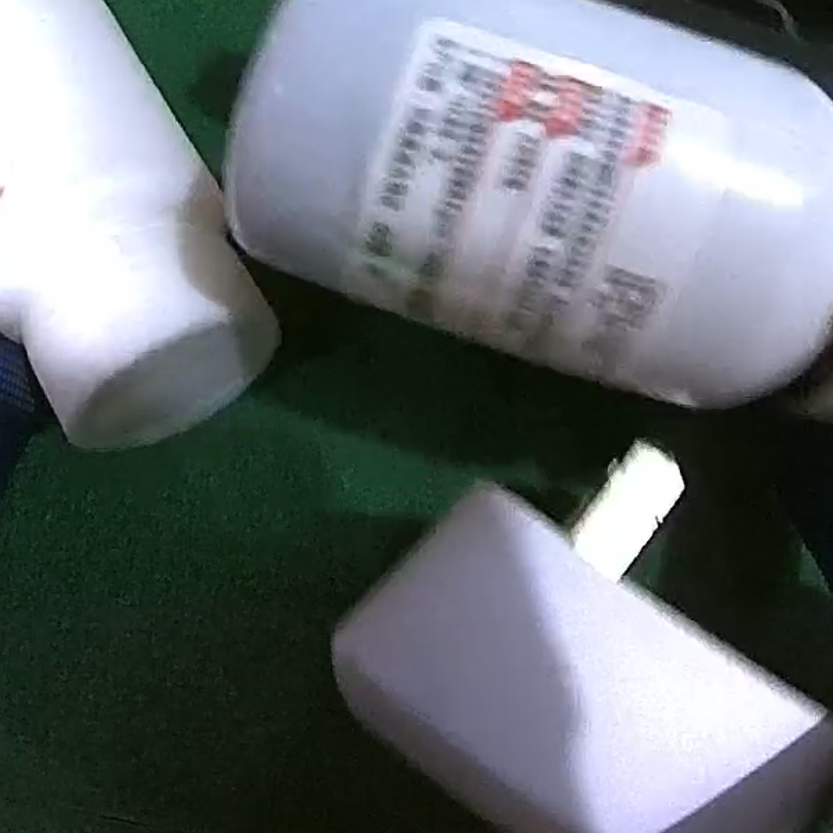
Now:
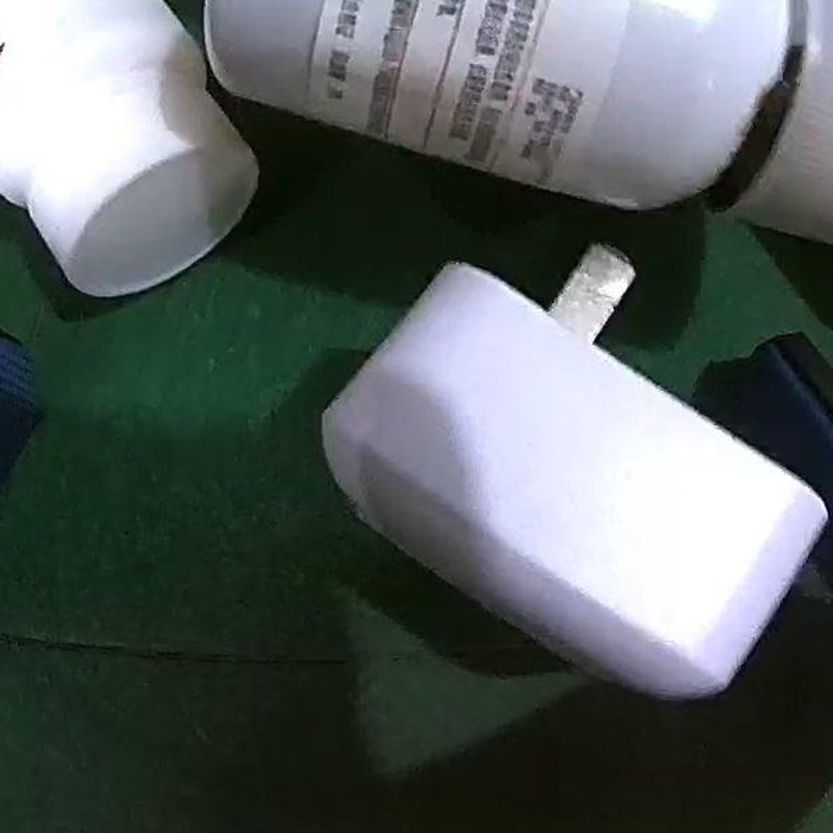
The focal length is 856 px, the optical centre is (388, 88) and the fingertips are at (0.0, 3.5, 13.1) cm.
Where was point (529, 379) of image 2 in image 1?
[552, 617]
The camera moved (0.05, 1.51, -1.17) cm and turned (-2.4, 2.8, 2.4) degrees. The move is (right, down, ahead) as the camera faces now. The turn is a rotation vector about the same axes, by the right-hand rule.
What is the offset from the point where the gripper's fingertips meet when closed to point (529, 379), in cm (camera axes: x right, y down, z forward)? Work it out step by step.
Match in image 1: (552, 617)
Lens distortion: too large to triangulate
Depth by eye ≈ 7.4 cm
Right of the camera = (x − centre x) × depth ÷ focal length = (529 − 388) × 7.4 ÷ 856 = 1.2 cm
Down from the camera = (y − centre y) × depth ÷ focal length = (379 − 88) × 7.4 ÷ 856 = 2.5 cm
Offset = (right, down, depth) − fingertips = (1.2, 2.5, 7.4) − (0.0, 3.5, 13.1) = (1.2, -1.0, -5.7) cm
Is that point where the fingertips would close? no
